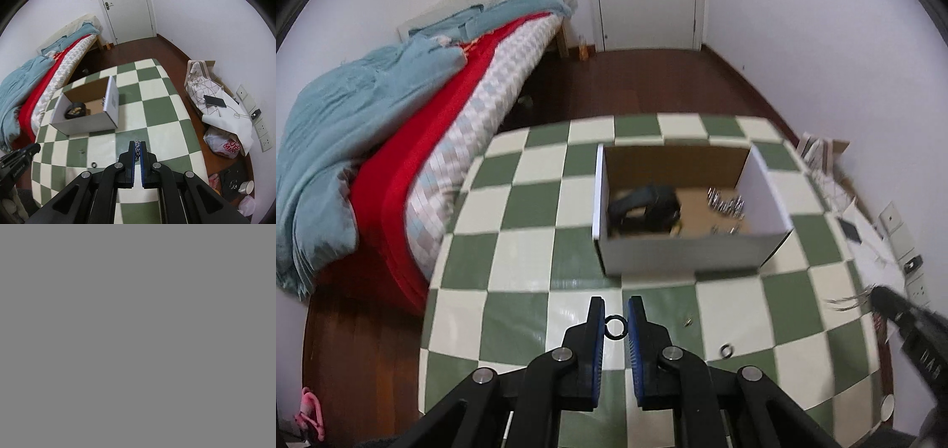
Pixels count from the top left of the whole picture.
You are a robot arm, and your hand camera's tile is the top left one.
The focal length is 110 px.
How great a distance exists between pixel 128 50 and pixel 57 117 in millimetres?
1667

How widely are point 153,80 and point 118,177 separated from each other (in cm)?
30.3

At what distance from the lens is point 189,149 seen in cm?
19.1

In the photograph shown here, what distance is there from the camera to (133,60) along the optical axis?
1.254 metres

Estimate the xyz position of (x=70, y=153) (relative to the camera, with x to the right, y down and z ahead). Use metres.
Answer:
(-0.179, 0.098, 0.233)

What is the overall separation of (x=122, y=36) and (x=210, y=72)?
1902 mm

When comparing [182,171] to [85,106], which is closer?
[182,171]

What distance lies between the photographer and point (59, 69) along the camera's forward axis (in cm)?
60.1

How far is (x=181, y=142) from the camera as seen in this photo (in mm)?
202

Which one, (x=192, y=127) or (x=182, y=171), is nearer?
(x=182, y=171)

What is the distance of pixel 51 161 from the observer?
0.741 ft

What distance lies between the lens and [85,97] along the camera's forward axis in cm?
30.4

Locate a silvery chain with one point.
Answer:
[137,147]

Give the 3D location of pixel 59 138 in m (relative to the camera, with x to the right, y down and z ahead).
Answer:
(-0.245, 0.067, 0.266)

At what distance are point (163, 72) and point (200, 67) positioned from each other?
0.431 m

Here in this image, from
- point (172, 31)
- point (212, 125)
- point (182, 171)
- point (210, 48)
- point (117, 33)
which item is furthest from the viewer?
point (117, 33)

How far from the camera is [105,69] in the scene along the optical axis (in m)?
1.279

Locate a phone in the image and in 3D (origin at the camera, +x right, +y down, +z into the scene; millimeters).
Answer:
[215,101], at (457, -91, 491)

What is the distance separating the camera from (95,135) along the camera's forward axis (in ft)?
0.818
